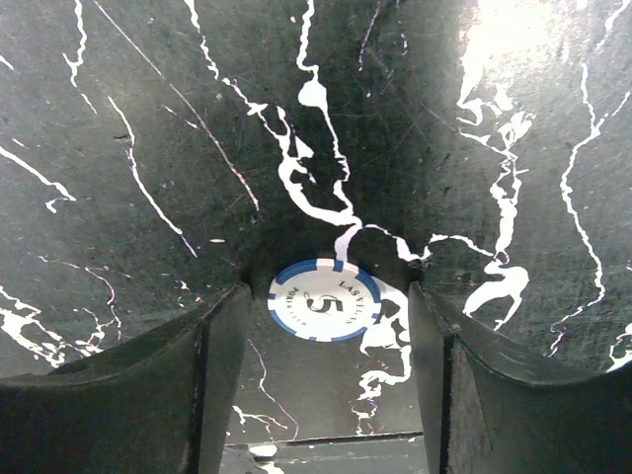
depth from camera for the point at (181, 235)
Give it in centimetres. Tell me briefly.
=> The depth is 13.9 centimeters.
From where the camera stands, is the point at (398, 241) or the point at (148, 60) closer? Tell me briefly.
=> The nearer one is the point at (148, 60).
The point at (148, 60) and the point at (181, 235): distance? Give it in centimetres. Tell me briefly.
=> approx 5.4 centimeters
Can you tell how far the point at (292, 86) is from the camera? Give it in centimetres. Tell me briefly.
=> Estimated at 10.7 centimeters.
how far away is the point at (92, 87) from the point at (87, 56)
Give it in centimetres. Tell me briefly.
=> They're about 0.7 centimeters apart.
